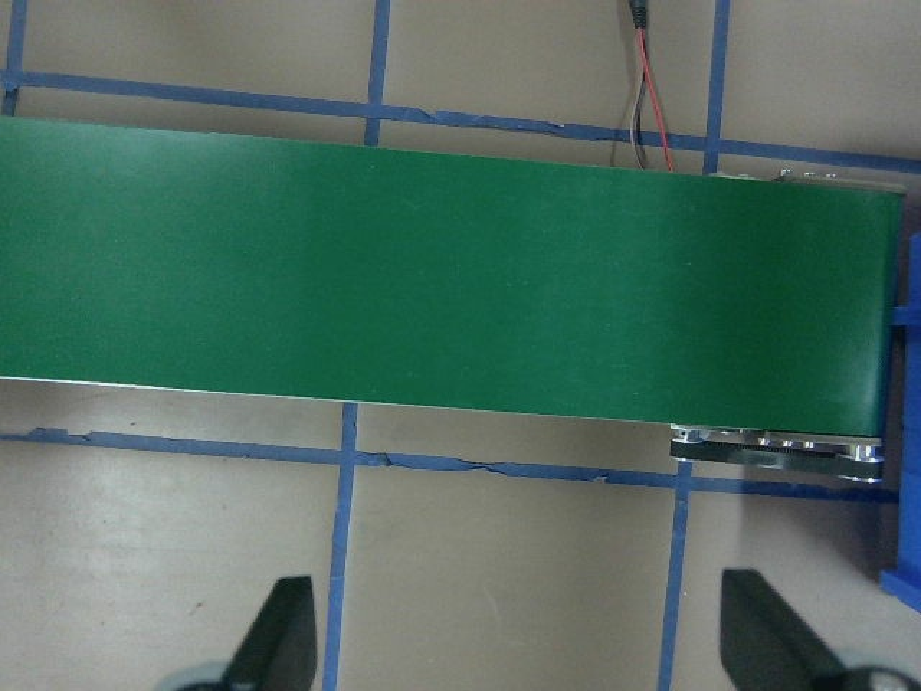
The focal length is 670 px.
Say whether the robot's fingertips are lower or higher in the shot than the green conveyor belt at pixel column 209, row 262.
The robot's fingertips are lower in the shot.
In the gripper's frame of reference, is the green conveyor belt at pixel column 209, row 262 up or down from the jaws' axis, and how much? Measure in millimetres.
Go 80 mm up.
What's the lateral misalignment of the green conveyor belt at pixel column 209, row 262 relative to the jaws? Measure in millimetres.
That's 160 mm to the left.
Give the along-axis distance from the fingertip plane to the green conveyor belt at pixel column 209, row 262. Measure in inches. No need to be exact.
Approx. 9 in.
